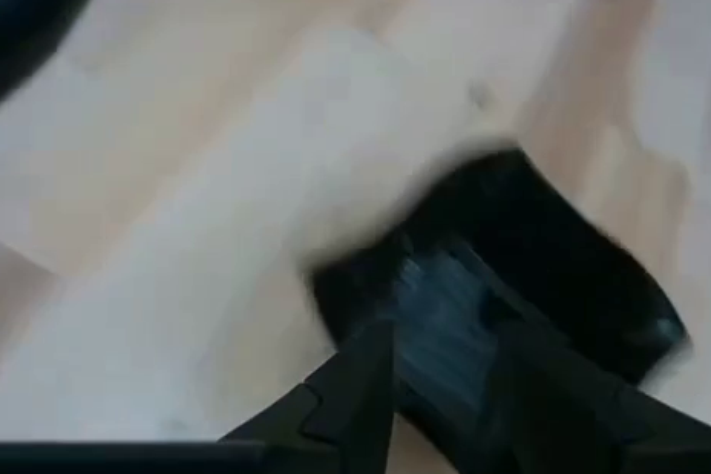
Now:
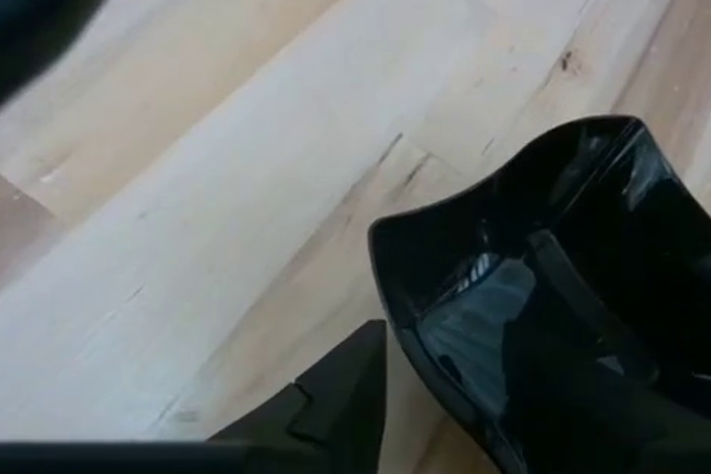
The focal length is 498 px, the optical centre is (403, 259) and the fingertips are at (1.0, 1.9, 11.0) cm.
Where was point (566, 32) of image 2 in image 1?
[479, 63]
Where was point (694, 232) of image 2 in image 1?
[580, 235]
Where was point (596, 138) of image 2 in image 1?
[490, 170]
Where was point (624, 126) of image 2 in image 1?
[511, 159]
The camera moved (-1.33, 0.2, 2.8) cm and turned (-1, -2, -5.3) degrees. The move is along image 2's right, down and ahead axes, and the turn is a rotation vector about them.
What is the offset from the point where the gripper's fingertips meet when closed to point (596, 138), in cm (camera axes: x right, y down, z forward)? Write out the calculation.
Same point in image 1: (490, 170)
Lens distortion: small
Without the rotation = (490, 170) rotated by (1, 2, 5.3) degrees = (517, 170)
Disparity in x = 517 - 596 = -79 px
Pixels from centre = 517 - 403 = 114 px
Depth = (focal length * move right - pixels from centre * move ahead) / disparity = (498 * (-1.33) - 114 * 2.8) / (-79) = (-662.34 - 319.2) / (-79) = -981.54 / (-79) = 12.4 cm
Right of the camera = (x - centre x) * depth / focal length = (596 - 403) * 12.4 / 498 = 4.8 cm
Down from the camera = (y - centre y) * depth / focal length = (138 - 259) * 12.4 / 498 = -3.0 cm
From the fingertips = (right, down, depth) - fingertips = (4.8, -3.0, 12.4) - (1.0, 1.9, 11.0) = (3.8, -4.9, 1.4) cm
Would the fingertips close on that exact spot? no
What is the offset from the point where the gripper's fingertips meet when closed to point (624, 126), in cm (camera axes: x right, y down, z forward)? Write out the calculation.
Same point in image 1: (511, 159)
Lens distortion: small
Without the rotation = (511, 159) rotated by (1, 2, 5.3) degrees = (539, 160)
Disparity in x = 539 - 624 = -85 px
Pixels from centre = 539 - 403 = 136 px
Depth = (focal length * move right - pixels from centre * move ahead) / disparity = (498 * (-1.33) - 136 * 2.8) / (-85) = (-662.34 - 380.8) / (-85) = -1043.14 / (-85) = 12.3 cm
Right of the camera = (x - centre x) * depth / focal length = (624 - 403) * 12.3 / 498 = 5.5 cm
Down from the camera = (y - centre y) * depth / focal length = (126 - 259) * 12.3 / 498 = -3.3 cm
From the fingertips = (right, down, depth) - fingertips = (5.5, -3.3, 12.3) - (1.0, 1.9, 11.0) = (4.5, -5.2, 1.3) cm
Would the fingertips close on that exact spot? no
